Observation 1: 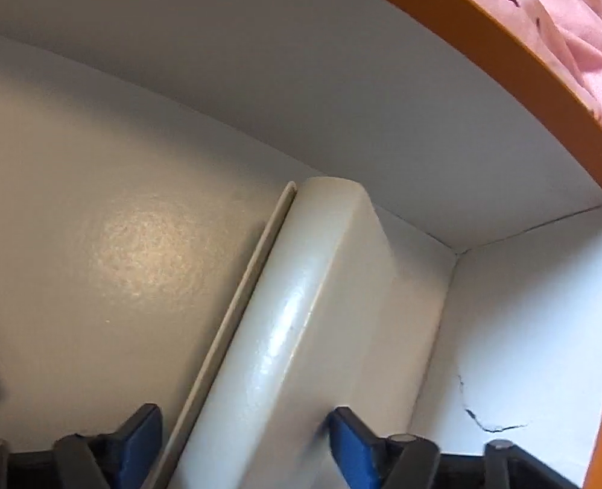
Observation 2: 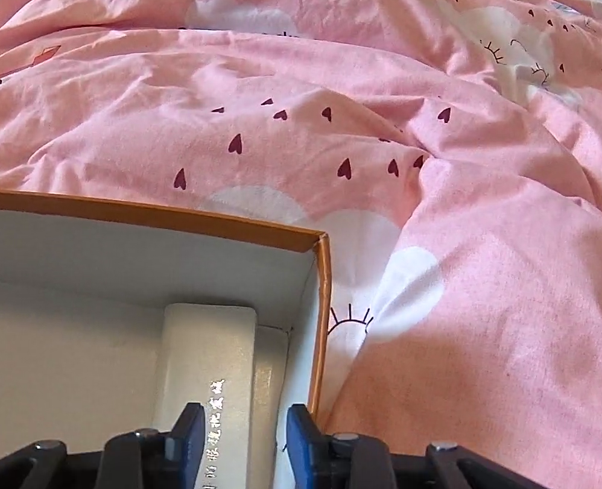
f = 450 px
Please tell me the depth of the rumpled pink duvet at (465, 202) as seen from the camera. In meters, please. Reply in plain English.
The scene depth at the rumpled pink duvet at (465, 202) is 0.290 meters.
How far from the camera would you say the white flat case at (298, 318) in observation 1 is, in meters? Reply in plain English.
The white flat case at (298, 318) in observation 1 is at a depth of 0.119 meters.
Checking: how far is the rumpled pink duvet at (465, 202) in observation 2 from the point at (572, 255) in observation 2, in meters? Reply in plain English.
Taking depth into account, the rumpled pink duvet at (465, 202) in observation 2 and the point at (572, 255) in observation 2 are 0.085 meters apart.
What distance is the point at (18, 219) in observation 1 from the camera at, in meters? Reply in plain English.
The estimated depth of the point at (18, 219) in observation 1 from the camera is 0.153 meters.
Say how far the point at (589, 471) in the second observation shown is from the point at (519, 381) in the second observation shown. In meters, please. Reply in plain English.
The actual distance between the point at (589, 471) in the second observation shown and the point at (519, 381) in the second observation shown is close to 0.061 meters.
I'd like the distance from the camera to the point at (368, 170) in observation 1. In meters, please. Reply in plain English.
The distance from the camera to the point at (368, 170) in observation 1 is 0.185 meters.
